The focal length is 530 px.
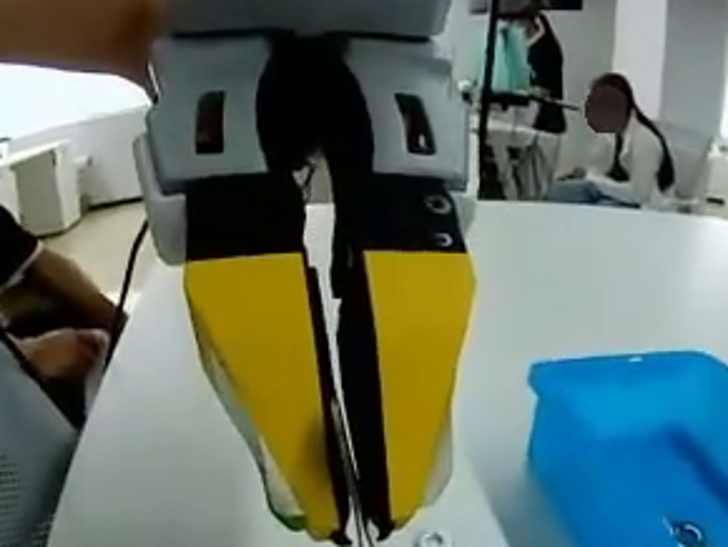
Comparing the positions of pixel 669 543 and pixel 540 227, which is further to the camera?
pixel 540 227

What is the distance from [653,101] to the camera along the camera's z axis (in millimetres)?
3597

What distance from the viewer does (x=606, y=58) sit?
408.8 centimetres

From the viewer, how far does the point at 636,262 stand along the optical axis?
556mm

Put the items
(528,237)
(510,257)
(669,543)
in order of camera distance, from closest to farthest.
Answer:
(669,543) < (510,257) < (528,237)

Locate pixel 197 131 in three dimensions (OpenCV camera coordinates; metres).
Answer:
(-0.036, -0.033, 0.111)

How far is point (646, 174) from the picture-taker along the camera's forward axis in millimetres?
2034

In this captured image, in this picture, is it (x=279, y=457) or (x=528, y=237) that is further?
(x=528, y=237)

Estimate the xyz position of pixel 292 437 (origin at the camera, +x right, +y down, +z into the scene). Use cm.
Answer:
(-1.1, 2.4, 7.6)

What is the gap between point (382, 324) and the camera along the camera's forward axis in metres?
0.089

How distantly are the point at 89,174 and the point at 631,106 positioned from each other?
4015 mm

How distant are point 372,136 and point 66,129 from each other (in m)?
4.740

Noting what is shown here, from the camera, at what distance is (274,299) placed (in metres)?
0.088

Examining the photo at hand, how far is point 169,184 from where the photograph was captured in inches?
4.03

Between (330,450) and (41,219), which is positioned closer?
(330,450)

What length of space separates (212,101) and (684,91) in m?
4.514

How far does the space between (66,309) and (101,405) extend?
25.79 inches

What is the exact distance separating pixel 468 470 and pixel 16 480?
0.238 m

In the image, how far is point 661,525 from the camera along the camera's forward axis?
5.33 inches

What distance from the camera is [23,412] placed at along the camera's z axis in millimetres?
244

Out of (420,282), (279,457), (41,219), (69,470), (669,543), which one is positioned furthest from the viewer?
(41,219)

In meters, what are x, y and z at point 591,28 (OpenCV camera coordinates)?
(1.862, -2.257, 4.007)

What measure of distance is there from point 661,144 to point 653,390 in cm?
213.5
